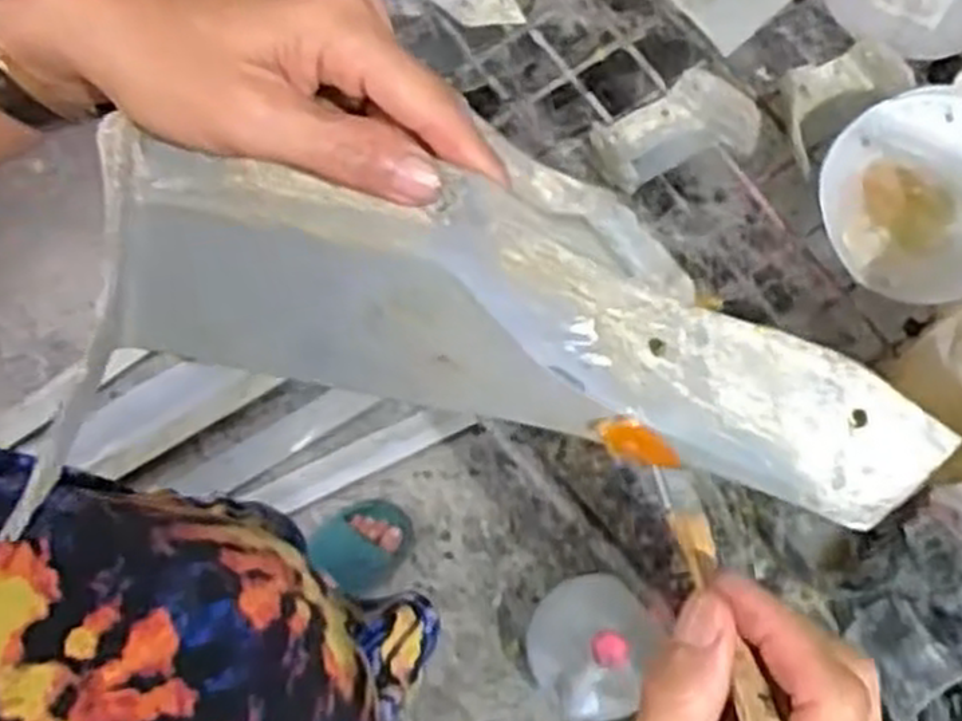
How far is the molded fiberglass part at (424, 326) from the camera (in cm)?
33.5
